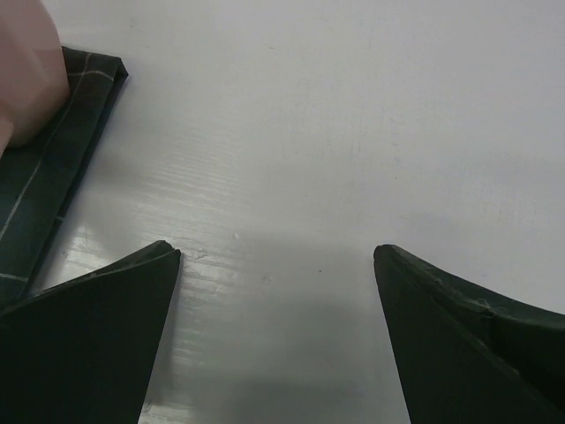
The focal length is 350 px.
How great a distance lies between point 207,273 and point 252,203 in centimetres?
3.9

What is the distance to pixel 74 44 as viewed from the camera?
0.178 metres

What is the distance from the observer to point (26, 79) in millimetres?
126

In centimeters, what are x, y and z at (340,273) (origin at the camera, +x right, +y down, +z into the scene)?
(2.8, 3.0, 16.4)

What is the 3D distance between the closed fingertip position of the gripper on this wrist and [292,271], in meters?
0.018

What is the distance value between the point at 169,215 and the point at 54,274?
0.054 meters

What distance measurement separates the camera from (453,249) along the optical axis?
0.176 meters

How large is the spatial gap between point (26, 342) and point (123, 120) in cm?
13.2

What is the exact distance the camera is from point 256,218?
16.6 centimetres

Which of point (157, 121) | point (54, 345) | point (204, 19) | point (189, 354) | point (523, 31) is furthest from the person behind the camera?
point (523, 31)

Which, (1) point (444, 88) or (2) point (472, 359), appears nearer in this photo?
(2) point (472, 359)

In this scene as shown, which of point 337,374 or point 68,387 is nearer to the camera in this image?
point 68,387

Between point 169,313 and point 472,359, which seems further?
point 169,313

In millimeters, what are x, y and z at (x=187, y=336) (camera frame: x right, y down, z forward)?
(-40, 54, 147)

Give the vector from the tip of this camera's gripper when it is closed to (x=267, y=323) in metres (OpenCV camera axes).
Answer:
(-0.003, 0.032, 0.004)

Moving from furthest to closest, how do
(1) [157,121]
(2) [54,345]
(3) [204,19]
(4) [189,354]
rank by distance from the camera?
(3) [204,19] → (1) [157,121] → (4) [189,354] → (2) [54,345]

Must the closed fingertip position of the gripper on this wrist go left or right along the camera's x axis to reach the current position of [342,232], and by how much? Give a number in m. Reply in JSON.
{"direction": "right", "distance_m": 0.033}

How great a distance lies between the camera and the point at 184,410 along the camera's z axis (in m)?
0.139

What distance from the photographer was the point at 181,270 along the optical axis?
154 millimetres

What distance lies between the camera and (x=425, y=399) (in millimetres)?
100

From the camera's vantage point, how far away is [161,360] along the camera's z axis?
143mm

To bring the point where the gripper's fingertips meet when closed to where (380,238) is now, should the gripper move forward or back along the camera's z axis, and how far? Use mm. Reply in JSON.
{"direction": "forward", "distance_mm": 23}

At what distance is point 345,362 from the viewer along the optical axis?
15.3cm

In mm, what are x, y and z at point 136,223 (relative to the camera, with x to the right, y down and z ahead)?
(-65, 6, 157)

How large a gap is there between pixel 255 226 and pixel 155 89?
0.289 feet

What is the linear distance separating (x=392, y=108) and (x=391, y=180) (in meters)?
0.044

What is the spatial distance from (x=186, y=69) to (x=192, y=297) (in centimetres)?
11.8
